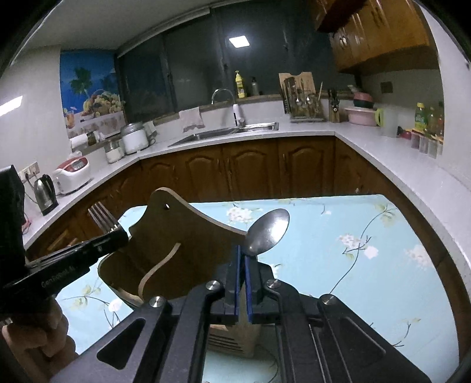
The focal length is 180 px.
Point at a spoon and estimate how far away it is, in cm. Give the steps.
Location: (268, 229)
Edges: (244, 254), (287, 211)
Size in pixels = sqrt((287 - 244)^2 + (254 - 211)^2) = 61 px
True size ≈ 3.8 cm
Depth = focal length * true size / size in pixels = 180 * 3.8 / 61 = 11.2 cm
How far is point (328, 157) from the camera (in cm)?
100.4
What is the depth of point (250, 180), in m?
1.202
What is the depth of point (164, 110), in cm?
173.8
